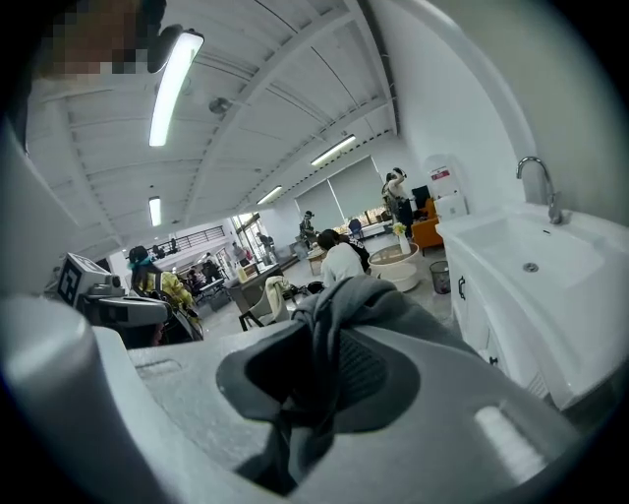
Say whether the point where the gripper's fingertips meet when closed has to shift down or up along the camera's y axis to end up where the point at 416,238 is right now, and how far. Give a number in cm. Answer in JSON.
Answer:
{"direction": "up", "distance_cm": 18.5}

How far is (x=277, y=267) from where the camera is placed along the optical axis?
2521mm

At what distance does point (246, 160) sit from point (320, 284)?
9.694 ft

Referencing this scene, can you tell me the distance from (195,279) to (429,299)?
5720 millimetres

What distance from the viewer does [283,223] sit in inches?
220.61

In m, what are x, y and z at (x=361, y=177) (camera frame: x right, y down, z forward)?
(1.451, -2.295, 4.572)

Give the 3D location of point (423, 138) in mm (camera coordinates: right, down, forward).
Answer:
(1695, -1742, 1768)

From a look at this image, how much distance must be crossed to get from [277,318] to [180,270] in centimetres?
497.7

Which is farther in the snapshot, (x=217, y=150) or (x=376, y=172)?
(x=376, y=172)

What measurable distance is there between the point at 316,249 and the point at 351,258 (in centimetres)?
219.7

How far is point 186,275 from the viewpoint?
12.560 ft

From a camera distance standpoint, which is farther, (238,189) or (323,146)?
(238,189)

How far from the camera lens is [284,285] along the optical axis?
1169mm

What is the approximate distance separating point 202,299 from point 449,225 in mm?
6020

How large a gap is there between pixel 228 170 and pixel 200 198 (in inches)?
45.88

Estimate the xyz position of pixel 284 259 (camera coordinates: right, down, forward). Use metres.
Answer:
(-1.335, 0.507, 5.930)

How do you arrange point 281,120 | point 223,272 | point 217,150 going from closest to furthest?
1. point 217,150
2. point 281,120
3. point 223,272

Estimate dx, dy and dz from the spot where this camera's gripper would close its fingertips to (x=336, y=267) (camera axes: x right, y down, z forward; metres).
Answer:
(0.209, 0.161, 1.440)

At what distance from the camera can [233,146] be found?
2110 mm

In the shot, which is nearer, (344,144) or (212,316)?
(344,144)

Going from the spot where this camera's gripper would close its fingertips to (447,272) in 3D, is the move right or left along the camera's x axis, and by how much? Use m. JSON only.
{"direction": "right", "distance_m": 1.256}

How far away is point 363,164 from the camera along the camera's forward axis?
172.82 inches

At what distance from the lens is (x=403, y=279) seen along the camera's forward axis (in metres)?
1.505

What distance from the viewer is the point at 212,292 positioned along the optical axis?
4243 mm

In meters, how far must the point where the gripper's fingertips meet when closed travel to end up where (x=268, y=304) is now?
1.365

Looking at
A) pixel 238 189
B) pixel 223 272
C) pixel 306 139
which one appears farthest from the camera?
pixel 223 272

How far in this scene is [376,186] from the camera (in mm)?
4465
